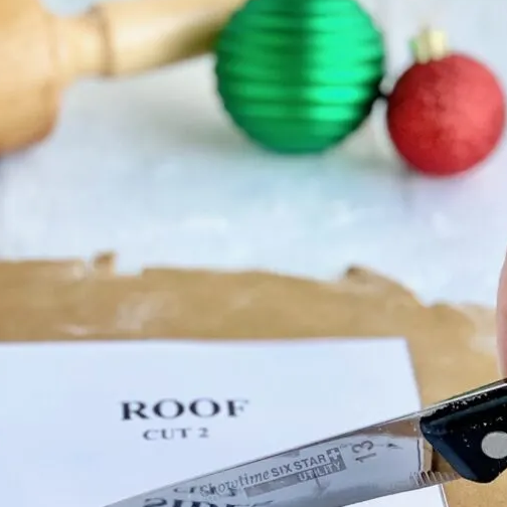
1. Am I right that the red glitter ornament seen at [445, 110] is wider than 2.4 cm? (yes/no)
yes
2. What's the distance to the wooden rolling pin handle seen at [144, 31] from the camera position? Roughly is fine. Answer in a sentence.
Relative to the camera, the wooden rolling pin handle seen at [144, 31] sits at a depth of 83 cm.
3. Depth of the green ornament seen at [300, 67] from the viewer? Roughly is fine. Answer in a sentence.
The green ornament seen at [300, 67] lies at roughly 79 cm from the camera.
